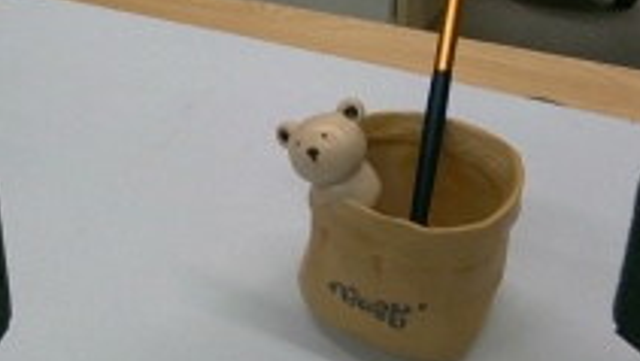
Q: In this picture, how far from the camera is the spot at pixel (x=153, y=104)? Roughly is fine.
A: 43 centimeters.
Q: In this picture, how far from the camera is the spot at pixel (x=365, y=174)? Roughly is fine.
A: 24 centimeters.
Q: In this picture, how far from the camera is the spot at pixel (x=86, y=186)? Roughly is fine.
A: 37 centimeters.
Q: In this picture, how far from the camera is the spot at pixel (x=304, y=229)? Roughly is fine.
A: 34 centimeters.
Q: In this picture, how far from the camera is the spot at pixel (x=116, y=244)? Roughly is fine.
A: 33 centimeters.
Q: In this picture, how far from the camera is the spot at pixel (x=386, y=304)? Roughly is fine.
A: 25 centimeters.
